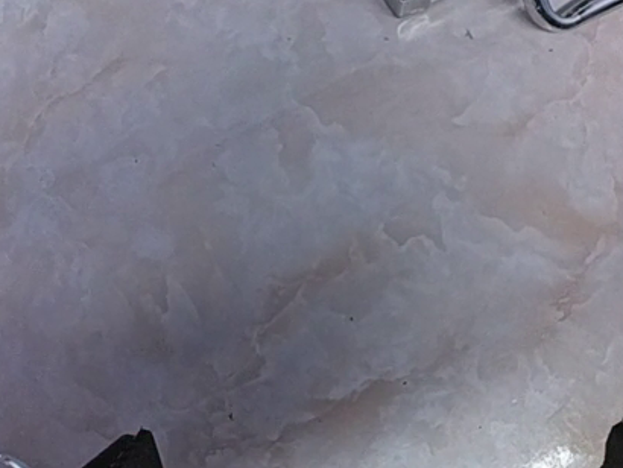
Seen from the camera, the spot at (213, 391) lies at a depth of 19.8 cm.
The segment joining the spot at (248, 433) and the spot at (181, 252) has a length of 7.4 cm.
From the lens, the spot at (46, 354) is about 20.5 cm away.
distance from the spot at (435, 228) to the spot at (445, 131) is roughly 4.1 cm
